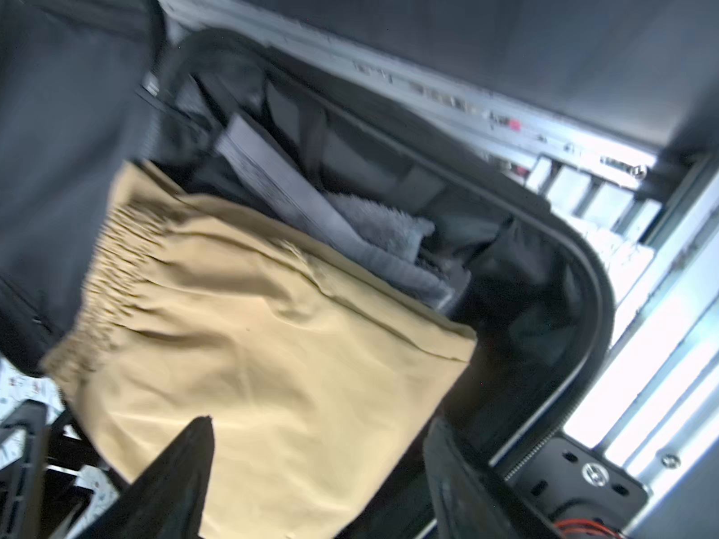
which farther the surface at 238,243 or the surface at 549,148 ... surface at 549,148
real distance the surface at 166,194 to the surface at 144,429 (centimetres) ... 16.3
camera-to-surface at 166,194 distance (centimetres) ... 21.1
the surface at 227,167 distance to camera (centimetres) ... 22.2
